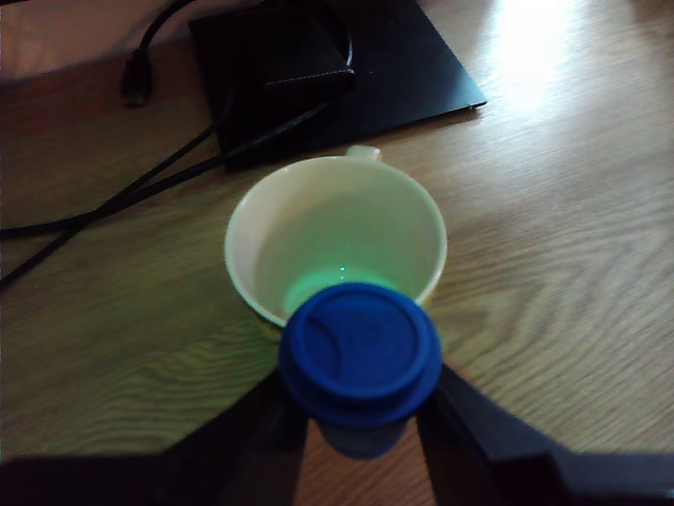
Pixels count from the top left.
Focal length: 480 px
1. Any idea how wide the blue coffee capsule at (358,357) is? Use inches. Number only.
1.2
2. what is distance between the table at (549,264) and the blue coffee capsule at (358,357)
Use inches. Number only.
7.7
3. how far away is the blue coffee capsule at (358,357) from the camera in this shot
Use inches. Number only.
3.6
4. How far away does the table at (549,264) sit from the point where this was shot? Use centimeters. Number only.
25.4
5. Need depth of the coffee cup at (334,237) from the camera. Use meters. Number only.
0.224
